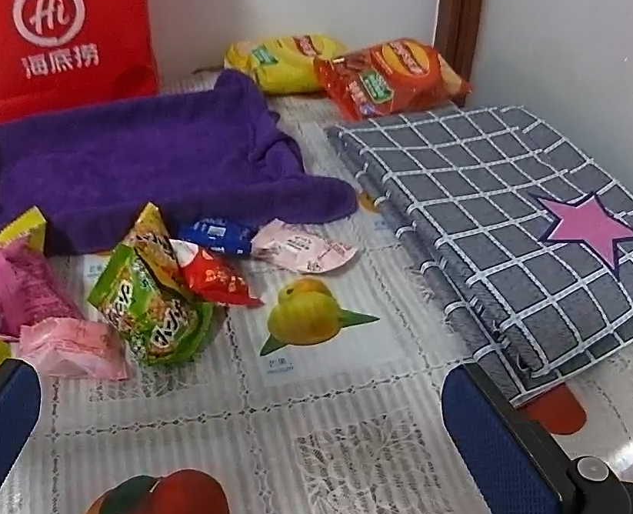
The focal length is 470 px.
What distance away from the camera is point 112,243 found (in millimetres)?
365

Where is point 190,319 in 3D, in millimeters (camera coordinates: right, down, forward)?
(-84, 43, 307)

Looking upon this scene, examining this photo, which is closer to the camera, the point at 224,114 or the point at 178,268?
the point at 178,268

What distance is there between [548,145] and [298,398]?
40.6 cm

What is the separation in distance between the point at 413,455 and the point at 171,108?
0.441 metres

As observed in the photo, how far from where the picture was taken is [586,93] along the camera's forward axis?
510 millimetres

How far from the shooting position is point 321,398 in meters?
0.290

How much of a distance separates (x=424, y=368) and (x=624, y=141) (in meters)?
0.395

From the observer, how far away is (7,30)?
0.410 m

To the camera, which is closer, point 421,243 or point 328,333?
point 328,333

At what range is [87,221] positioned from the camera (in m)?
0.349

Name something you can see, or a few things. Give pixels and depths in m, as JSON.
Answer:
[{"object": "pale pink packet", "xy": [75, 348], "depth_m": 0.269}, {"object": "purple towel", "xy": [141, 167], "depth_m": 0.453}, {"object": "yellow chip bag", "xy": [283, 59], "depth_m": 0.569}, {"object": "red chip bag", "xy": [394, 86], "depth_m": 0.540}, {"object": "green packet", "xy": [156, 317], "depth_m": 0.280}, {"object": "red paper bag", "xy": [52, 13], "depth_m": 0.418}]

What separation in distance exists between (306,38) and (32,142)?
391 mm

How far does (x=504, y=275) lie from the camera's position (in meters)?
0.332

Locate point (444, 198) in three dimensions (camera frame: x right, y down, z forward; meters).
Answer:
(0.113, -0.049, 0.400)

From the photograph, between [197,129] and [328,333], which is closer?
[328,333]

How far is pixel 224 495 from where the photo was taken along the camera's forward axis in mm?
238

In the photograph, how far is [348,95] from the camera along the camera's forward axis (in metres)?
0.531
